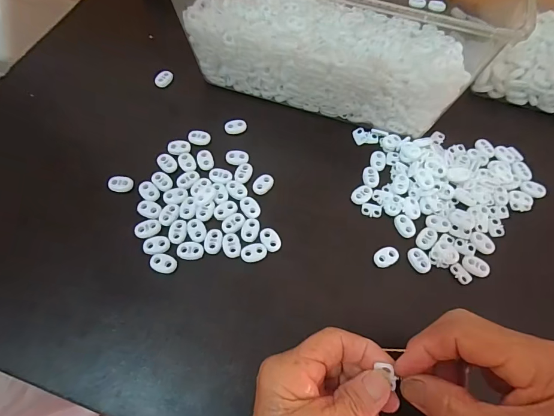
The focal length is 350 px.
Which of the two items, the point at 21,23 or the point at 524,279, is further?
the point at 21,23

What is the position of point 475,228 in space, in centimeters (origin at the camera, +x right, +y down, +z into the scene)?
(18.2, 1.9, 32.0)

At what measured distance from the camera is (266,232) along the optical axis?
313 millimetres

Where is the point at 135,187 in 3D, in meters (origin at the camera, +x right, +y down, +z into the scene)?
(-0.135, -0.020, 0.332)

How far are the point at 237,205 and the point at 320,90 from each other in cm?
14.1

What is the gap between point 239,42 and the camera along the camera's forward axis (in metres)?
0.325

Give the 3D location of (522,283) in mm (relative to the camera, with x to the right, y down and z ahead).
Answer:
(206, 64, 294)

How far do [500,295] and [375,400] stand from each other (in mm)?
159

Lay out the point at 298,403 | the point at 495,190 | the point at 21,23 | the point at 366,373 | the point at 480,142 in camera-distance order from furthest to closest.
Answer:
1. the point at 21,23
2. the point at 480,142
3. the point at 495,190
4. the point at 366,373
5. the point at 298,403

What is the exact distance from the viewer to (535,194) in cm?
33.9

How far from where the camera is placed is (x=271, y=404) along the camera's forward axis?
184 millimetres

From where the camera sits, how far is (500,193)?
0.336 metres

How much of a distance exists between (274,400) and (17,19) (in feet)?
2.107

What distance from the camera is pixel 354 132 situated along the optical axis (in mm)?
370

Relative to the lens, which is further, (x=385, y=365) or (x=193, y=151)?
(x=193, y=151)

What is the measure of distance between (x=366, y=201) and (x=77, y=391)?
0.919 feet

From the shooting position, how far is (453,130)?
37.8cm

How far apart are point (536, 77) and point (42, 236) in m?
0.515

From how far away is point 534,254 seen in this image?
12.27 inches

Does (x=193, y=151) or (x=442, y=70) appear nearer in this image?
(x=442, y=70)

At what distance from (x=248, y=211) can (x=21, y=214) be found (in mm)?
211

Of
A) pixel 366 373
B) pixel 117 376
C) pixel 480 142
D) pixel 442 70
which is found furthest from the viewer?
pixel 480 142

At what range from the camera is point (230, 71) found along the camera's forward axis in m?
0.373
